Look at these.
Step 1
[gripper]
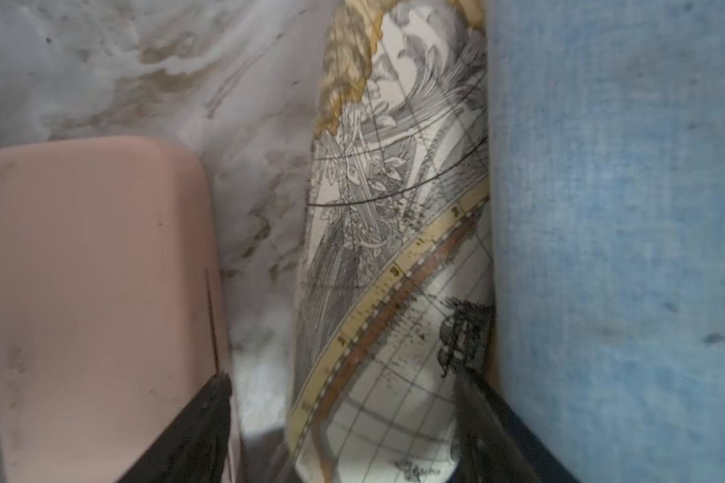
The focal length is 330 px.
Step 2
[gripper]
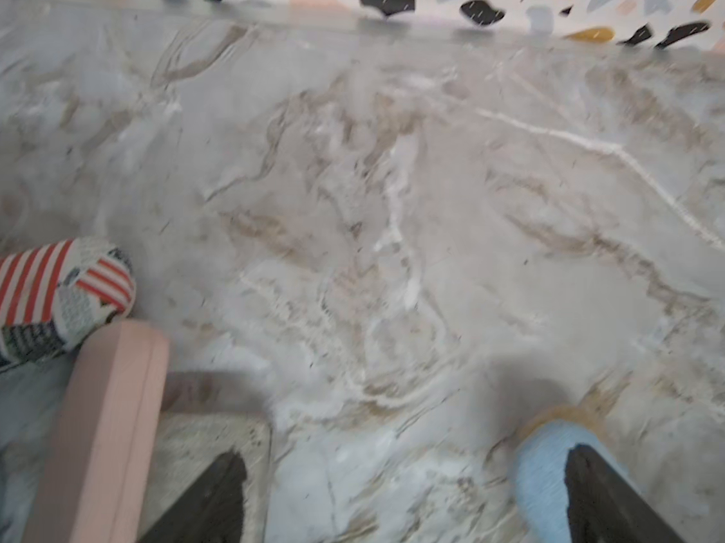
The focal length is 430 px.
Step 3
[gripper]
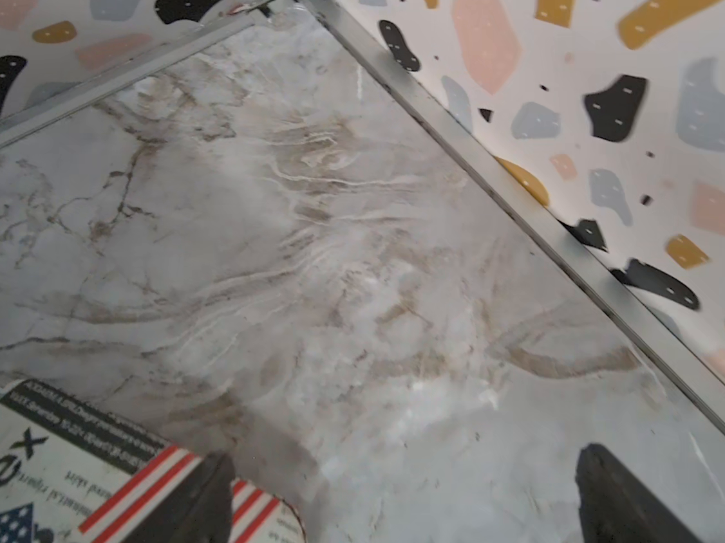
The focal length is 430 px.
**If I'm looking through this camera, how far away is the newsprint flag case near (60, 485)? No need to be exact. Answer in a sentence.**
It's about 17cm away.

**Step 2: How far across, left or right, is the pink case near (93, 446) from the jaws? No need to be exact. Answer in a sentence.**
My estimate is 14cm left.

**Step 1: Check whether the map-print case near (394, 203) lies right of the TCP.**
yes

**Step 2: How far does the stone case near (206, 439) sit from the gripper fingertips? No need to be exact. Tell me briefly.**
17cm in a straight line.

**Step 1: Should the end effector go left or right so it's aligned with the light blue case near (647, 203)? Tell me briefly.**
Easy: right.

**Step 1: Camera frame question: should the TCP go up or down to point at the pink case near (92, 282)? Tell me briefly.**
Up, in its own frame.

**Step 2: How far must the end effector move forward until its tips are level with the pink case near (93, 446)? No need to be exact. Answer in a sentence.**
I'd say 7cm.

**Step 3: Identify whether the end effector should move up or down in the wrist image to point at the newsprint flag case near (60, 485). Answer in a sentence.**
Head down to aim at the newsprint flag case near (60, 485).

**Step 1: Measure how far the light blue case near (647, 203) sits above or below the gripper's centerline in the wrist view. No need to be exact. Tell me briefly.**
About 6cm up.

